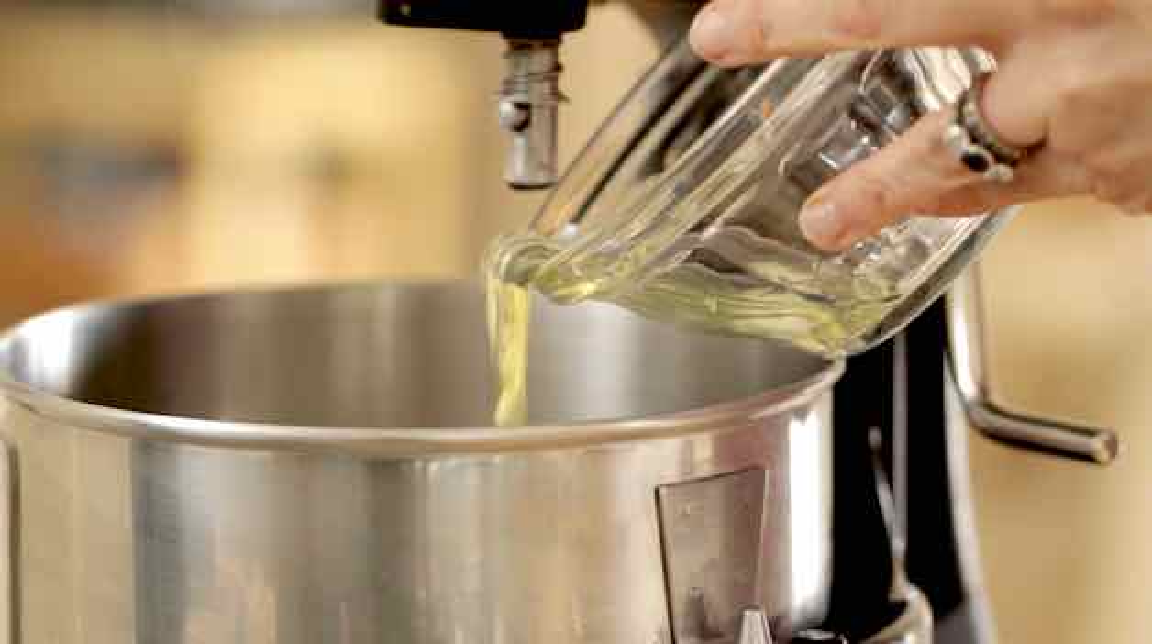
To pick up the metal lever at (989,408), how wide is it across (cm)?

0.9cm

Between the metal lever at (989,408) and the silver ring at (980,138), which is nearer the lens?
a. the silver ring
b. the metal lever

a

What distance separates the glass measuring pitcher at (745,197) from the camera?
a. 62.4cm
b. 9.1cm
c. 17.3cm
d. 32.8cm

a

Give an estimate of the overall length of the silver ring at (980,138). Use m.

0.021m

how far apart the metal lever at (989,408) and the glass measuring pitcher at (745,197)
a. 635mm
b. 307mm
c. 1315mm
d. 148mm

d

